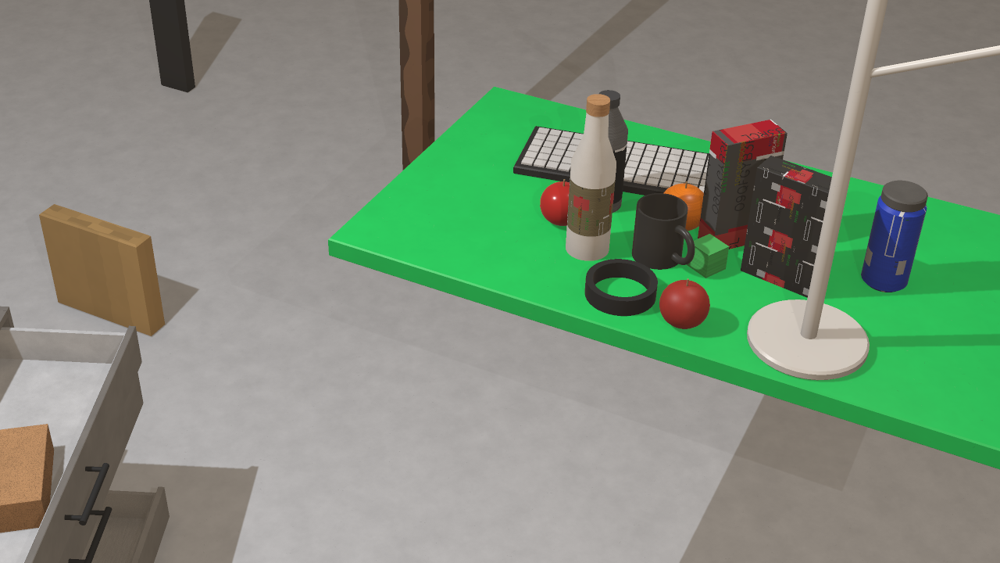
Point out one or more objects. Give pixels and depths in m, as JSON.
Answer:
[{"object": "box", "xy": [785, 224], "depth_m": 1.694}, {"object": "mug", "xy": [661, 232], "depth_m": 1.738}]

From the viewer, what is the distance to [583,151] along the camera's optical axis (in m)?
1.70

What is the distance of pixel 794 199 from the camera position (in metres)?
1.67

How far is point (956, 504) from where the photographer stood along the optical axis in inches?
107.03

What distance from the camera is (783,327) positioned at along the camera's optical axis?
5.428 feet

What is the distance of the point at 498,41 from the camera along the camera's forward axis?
4.43 metres

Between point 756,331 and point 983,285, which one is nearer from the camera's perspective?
point 756,331

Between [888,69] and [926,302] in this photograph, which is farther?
[926,302]

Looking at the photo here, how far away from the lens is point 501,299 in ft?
5.67

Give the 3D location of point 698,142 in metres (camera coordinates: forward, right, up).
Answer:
(2.053, 0.310, 0.217)

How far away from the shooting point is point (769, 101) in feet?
13.53

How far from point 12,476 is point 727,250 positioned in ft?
3.82

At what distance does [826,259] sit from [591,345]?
61.85 inches

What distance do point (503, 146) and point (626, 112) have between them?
2.08 m

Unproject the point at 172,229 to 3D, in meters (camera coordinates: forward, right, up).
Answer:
(3.468, -0.868, 0.138)

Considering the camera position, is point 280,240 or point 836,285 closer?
point 836,285

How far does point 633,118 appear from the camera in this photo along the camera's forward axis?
13.171 ft

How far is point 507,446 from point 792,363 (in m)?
1.30
